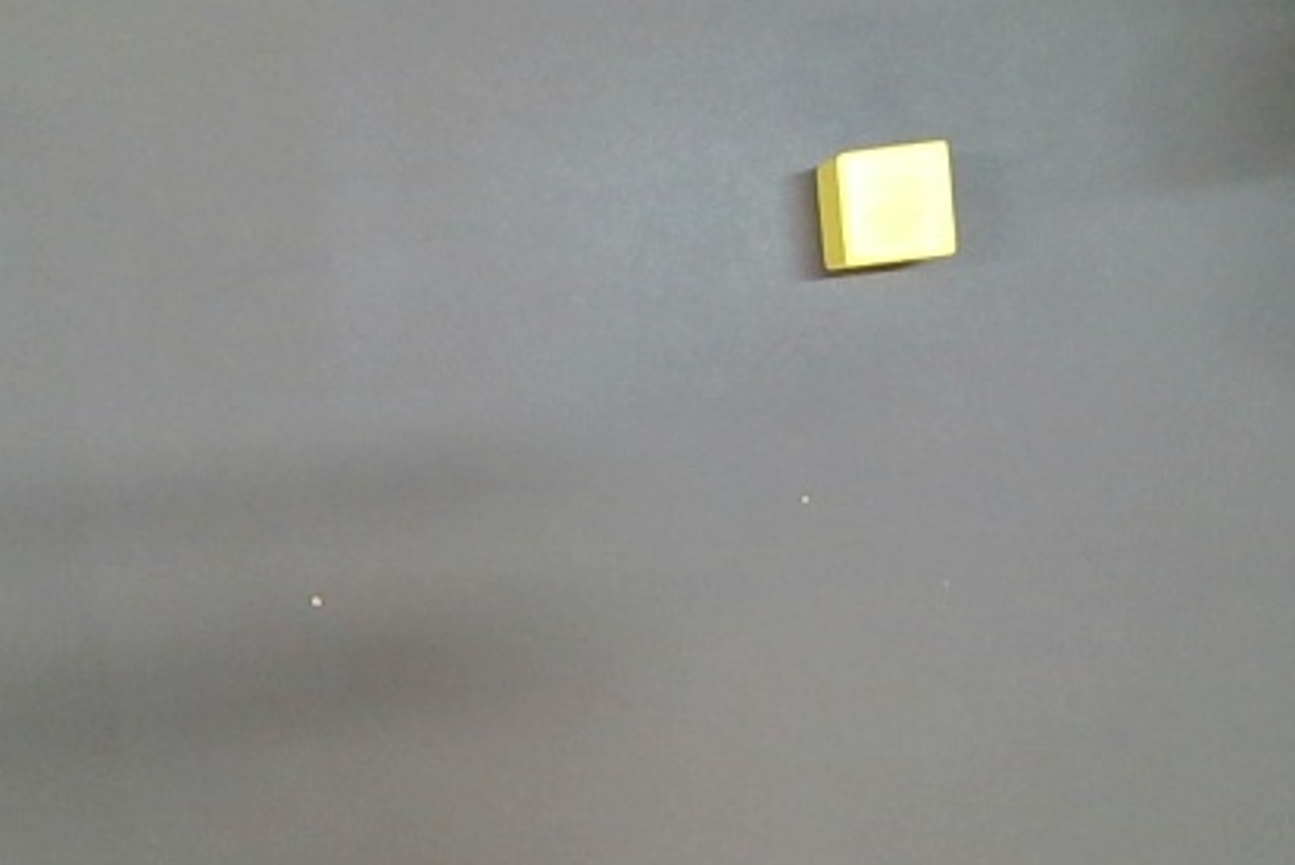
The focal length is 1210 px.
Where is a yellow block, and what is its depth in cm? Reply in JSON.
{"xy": [887, 198], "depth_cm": 52.7}
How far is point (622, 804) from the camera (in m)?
0.617
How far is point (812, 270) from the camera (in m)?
0.578
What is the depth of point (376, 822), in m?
0.620
